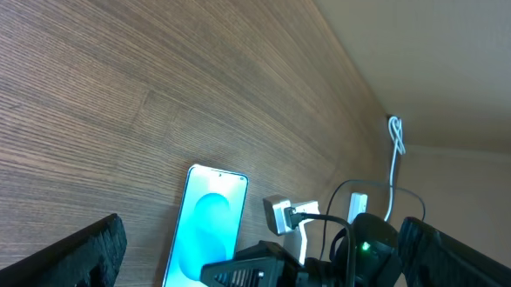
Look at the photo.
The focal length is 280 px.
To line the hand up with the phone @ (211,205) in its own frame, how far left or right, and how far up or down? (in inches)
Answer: Move 2.5 inches left and 5.9 inches down.
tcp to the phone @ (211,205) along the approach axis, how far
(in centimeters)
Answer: The phone @ (211,205): 18.7 centimeters.
